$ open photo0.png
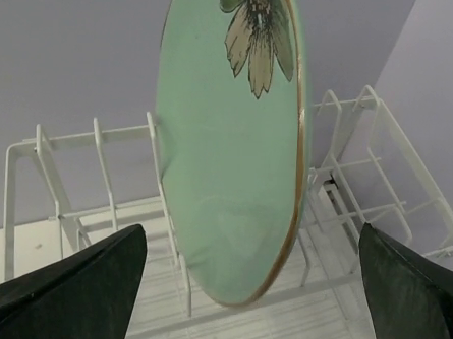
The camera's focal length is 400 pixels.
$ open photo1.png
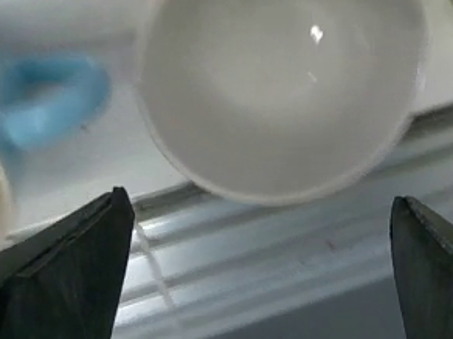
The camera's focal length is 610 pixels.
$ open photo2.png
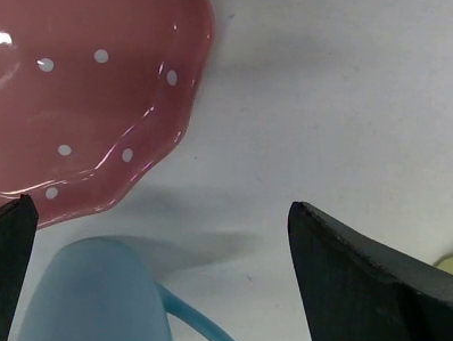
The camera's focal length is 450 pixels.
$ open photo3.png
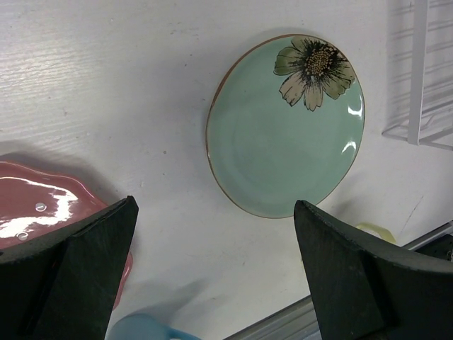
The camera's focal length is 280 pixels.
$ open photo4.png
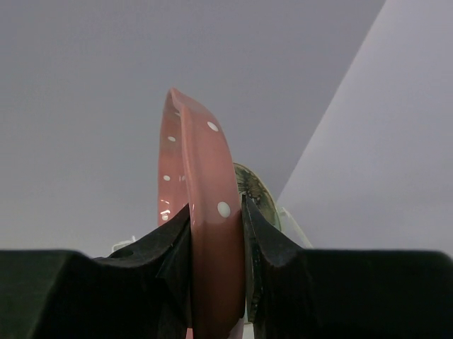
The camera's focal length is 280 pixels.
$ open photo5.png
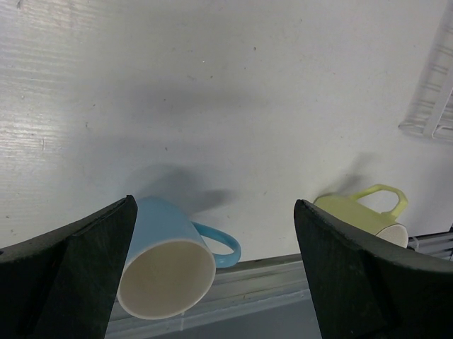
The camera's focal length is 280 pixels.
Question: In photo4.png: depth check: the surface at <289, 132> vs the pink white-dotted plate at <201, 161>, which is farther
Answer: The surface at <289, 132>

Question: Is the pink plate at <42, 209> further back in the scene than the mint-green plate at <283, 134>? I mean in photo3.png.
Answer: No

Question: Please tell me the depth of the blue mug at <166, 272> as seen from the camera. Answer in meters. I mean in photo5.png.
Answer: ~0.274 m

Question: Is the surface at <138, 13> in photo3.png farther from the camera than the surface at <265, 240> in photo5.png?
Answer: No

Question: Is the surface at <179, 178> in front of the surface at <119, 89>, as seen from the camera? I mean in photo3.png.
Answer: No

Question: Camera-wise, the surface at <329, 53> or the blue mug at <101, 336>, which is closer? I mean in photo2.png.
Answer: The blue mug at <101, 336>

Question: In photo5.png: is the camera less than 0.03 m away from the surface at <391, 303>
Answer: No

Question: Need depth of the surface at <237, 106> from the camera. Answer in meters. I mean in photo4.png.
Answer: ~0.425 m

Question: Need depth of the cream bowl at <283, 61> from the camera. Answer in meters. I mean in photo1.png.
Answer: ~0.298 m

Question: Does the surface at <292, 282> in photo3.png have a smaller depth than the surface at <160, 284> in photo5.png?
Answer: No

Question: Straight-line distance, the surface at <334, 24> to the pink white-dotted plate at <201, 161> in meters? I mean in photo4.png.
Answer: ~0.380 m

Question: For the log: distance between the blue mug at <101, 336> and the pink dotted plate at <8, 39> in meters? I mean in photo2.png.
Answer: ~0.134 m

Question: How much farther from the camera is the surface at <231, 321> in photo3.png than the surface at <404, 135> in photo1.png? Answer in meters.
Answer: 0.050 m

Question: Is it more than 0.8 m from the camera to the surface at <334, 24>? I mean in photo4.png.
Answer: No

